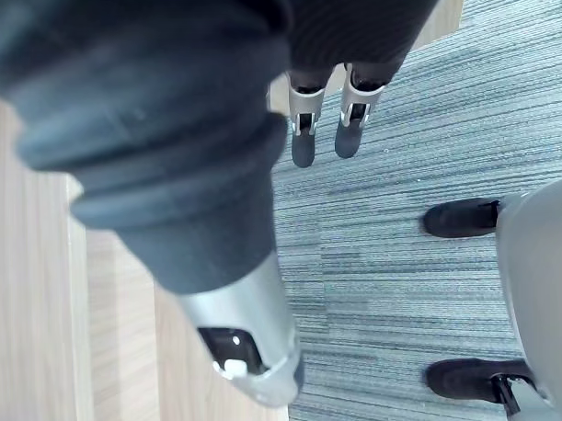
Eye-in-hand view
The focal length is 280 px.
sensor-to-point at (x=300, y=266) distance: 66.9 centimeters
more distant: the point at (x=432, y=342) or the point at (x=248, y=347): the point at (x=432, y=342)
the point at (x=287, y=183) distance from lens: 69.6 centimeters
distance camera to the point at (x=306, y=408): 63.9 centimeters
the point at (x=219, y=261) distance from lens: 6.0 centimeters
distance from camera to the point at (x=461, y=62): 55.5 centimeters
